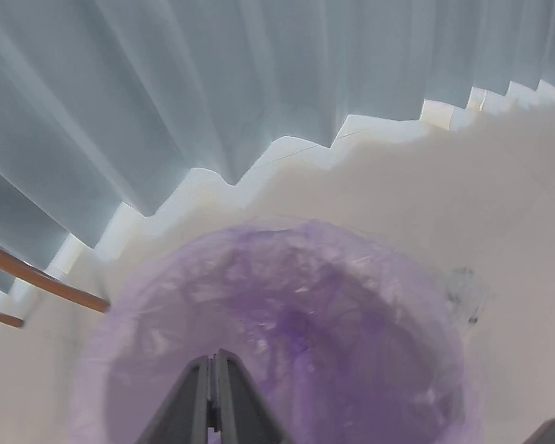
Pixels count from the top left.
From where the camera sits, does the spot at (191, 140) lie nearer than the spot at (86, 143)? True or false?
False

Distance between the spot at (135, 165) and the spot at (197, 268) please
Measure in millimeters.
346

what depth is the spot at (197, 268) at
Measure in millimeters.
160

